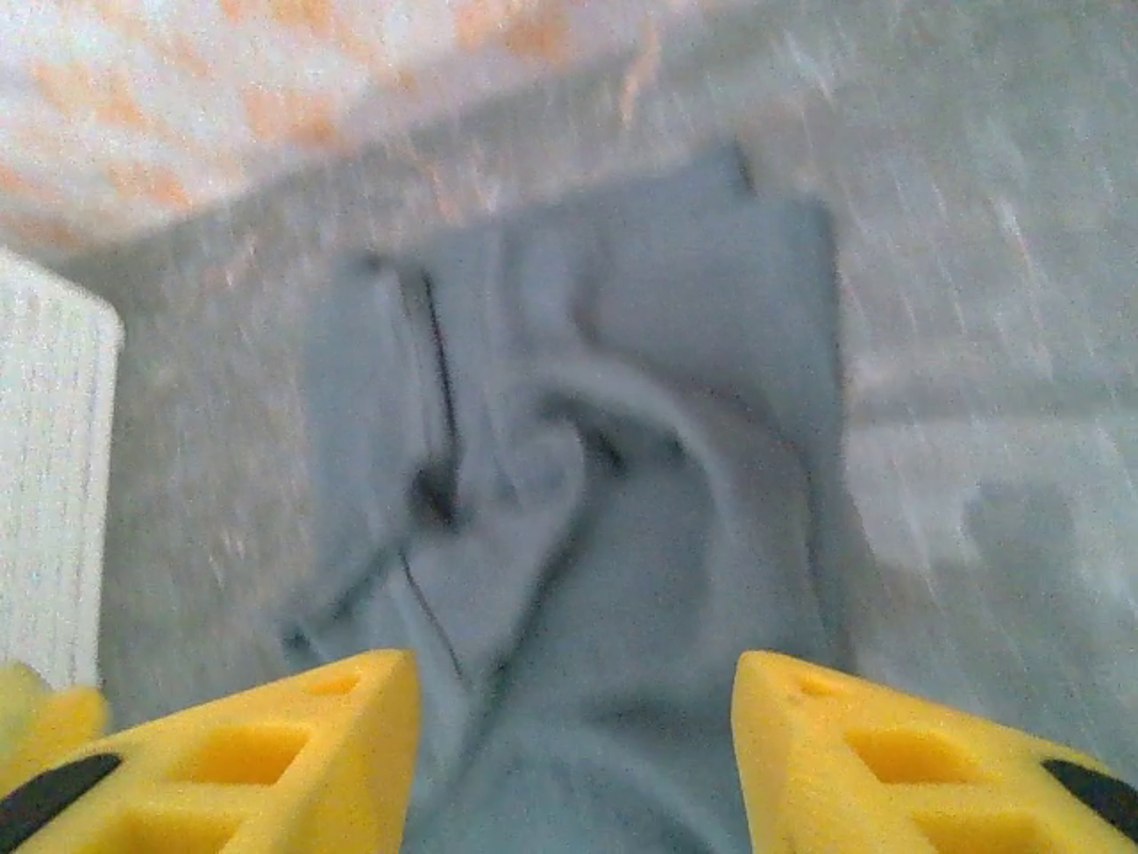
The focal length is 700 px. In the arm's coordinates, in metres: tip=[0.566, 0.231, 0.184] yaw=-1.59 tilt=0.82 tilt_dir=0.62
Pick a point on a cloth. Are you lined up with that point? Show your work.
Cloth: pixel (575, 401)
Going straight down, the gripper lands at: (839, 602)
Gap right in the picture: about -0.094 m
Gap up in the picture: about 0.075 m
Picture right, in the arm's axes = (cos(yaw), sin(yaw)) = (cos(-1.59), sin(-1.59)) = (-0.019, -1.000)
Picture up, in the arm's axes = (-sin(yaw), cos(yaw)) = (1.000, -0.019)
Move = gap right * picture right + gap up * picture up = -0.094 * (-0.019, -1.000) + 0.075 * (1.000, -0.019) = (0.077, 0.093) m
Goal = tip + move = (0.566, 0.231) + (0.077, 0.093) = (0.643, 0.324) m
Distance to move = sqrt(0.077^2 + 0.093^2) = 0.121 m
Lined up (within 0.02 m)? 0.121 >= 0.02, so no
